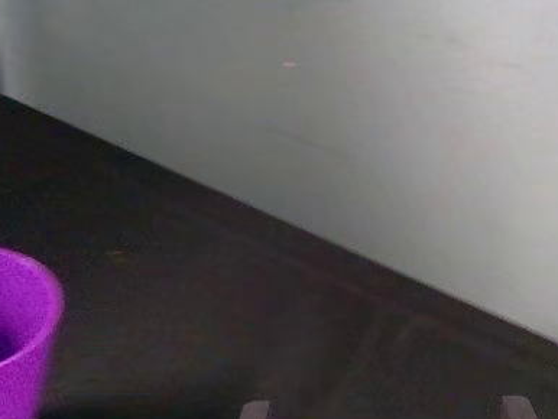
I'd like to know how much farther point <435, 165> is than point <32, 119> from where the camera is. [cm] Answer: Estimated 17.3cm.
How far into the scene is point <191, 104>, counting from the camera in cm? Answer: That's 81.6cm.
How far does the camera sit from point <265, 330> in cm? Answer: It's about 34.2cm away.
